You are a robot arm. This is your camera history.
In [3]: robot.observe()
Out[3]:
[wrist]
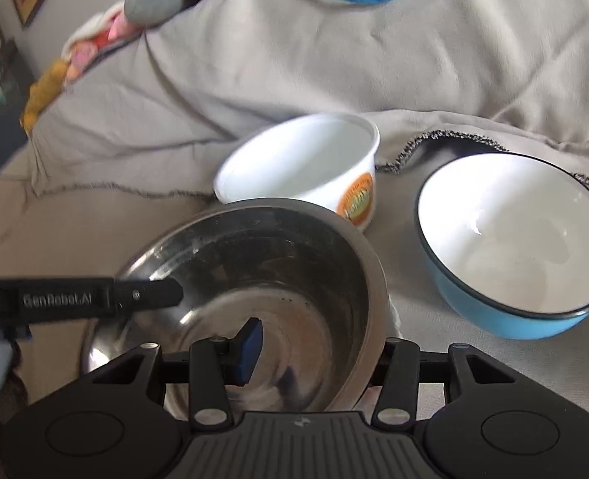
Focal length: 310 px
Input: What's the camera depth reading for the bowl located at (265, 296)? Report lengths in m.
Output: 0.156 meters
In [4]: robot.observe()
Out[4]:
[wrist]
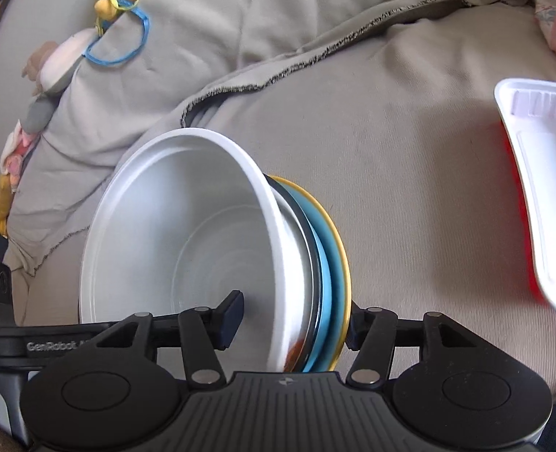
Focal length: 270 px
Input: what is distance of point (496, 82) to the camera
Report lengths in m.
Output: 0.171 meters
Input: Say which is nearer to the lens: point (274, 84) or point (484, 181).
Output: Point (484, 181)
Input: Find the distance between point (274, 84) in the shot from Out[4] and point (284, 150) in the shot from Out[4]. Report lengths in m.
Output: 0.161 meters
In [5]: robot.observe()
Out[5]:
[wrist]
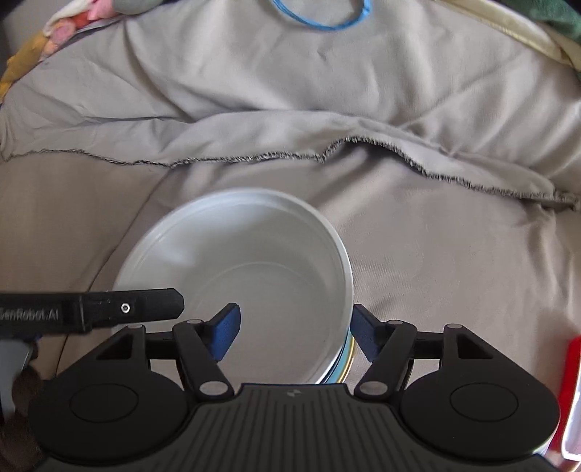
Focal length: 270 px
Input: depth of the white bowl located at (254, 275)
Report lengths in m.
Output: 0.168 meters
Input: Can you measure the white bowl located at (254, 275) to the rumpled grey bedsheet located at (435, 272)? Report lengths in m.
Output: 0.212 meters
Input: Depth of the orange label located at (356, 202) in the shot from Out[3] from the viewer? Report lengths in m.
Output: 0.239 meters
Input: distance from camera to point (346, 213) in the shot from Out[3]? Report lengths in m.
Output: 0.236 meters
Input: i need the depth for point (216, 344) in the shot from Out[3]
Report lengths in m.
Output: 0.095 meters
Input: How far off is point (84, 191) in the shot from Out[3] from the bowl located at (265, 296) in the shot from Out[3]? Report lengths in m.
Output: 0.735 meters
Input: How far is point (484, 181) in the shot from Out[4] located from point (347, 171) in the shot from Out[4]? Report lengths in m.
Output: 0.112 meters
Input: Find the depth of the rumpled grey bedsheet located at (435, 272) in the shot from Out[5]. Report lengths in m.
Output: 0.273 meters
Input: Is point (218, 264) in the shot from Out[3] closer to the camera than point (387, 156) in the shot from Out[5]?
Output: Yes
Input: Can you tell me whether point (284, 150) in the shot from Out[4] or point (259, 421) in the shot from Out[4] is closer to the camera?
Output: Point (259, 421) in the shot from Out[4]
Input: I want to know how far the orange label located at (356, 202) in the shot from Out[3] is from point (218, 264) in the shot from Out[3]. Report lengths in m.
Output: 0.124 meters
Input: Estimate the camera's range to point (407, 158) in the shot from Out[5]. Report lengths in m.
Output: 0.351 meters
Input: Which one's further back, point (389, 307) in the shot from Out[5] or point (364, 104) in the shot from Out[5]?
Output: Point (364, 104) in the shot from Out[5]
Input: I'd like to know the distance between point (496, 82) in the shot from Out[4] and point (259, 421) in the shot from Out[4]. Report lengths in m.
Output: 0.308 meters
